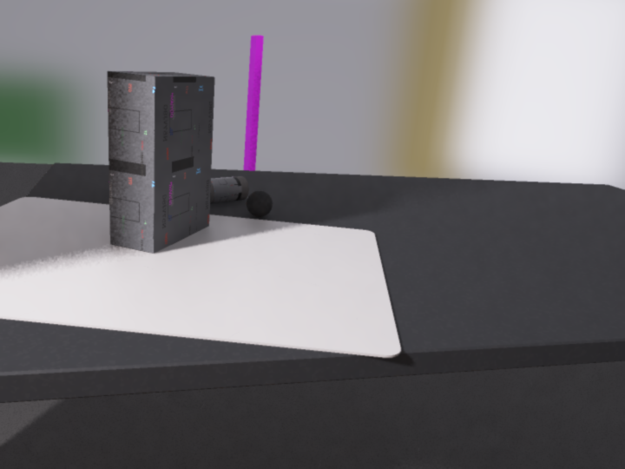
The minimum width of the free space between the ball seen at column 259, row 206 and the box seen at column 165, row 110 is 8.6 cm.
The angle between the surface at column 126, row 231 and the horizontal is 90 degrees.
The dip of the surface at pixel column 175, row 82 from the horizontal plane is 90 degrees.
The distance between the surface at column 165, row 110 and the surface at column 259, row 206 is 25.7 cm.
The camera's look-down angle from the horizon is 17 degrees.
